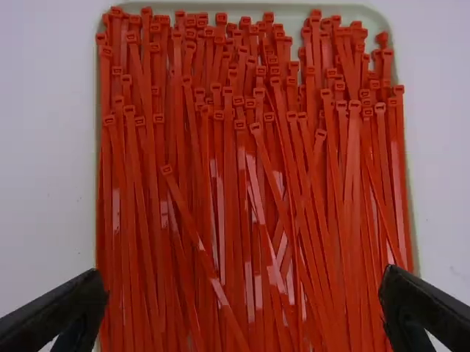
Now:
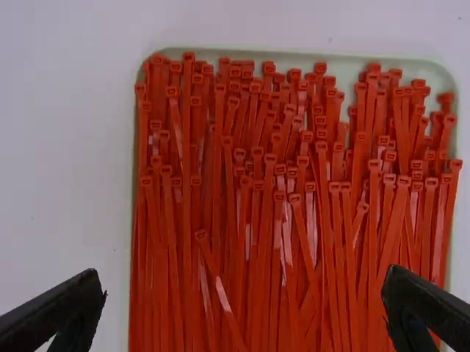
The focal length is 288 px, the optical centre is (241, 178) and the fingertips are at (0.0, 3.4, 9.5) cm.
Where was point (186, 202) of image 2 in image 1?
[150, 139]
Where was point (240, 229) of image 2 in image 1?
[204, 160]
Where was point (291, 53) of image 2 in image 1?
[241, 4]
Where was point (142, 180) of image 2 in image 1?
[105, 120]
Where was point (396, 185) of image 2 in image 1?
[348, 110]
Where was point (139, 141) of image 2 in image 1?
[101, 85]
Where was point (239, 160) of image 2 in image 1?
[200, 98]
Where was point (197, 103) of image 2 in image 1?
[157, 49]
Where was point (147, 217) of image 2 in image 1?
[112, 155]
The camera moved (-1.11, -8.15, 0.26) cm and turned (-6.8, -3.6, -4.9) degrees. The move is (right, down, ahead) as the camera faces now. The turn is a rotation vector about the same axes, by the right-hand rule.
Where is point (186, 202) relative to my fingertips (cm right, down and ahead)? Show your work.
In image 1: (150, 139)
Lens distortion: small
Without the rotation = (150, 139) rotated by (6.8, 3.6, 4.9) degrees = (173, 97)
Shift in y = 97 - 202 = -105 px
Pixels from centre = 97 - 178 = -81 px
Depth = (focal length * move down - pixels from centre * move ahead) / shift = (288 * (-8.15) - (-81) * 0.26) / (-105) = (-2347.2 - (-21.06)) / (-105) = -2326.14 / (-105) = 22.2 cm
Right of the camera = (x - centre x) * depth / focal length = (186 - 241) * 22.2 / 288 = -4.2 cm
Down from the camera = (y - centre y) * depth / focal length = (202 - 178) * 22.2 / 288 = 1.8 cm
From the fingertips = (right, down, depth) - fingertips = (-4.2, 1.8, 22.2) - (0.0, 3.4, 9.5) = (-4.2, -1.6, 12.7) cm
Would the fingertips close on that exact spot? no
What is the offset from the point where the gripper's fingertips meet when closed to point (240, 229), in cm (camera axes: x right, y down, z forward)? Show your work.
In image 1: (204, 160)
Lens distortion: small
Without the rotation = (204, 160) rotated by (6.8, 3.6, 4.9) degrees = (225, 123)
Shift in y = 123 - 229 = -106 px
Pixels from centre = 123 - 178 = -55 px
Depth = (focal length * move down - pixels from centre * move ahead) / shift = (288 * (-8.15) - (-55) * 0.26) / (-106) = (-2347.2 - (-14.3)) / (-106) = -2332.9 / (-106) = 22.0 cm
Right of the camera = (x - centre x) * depth / focal length = (240 - 241) * 22.0 / 288 = -0.1 cm
Down from the camera = (y - centre y) * depth / focal length = (229 - 178) * 22.0 / 288 = 3.9 cm
From the fingertips = (right, down, depth) - fingertips = (-0.1, 3.9, 22.0) - (0.0, 3.4, 9.5) = (-0.1, 0.5, 12.5) cm
Would the fingertips close on that exact spot? no
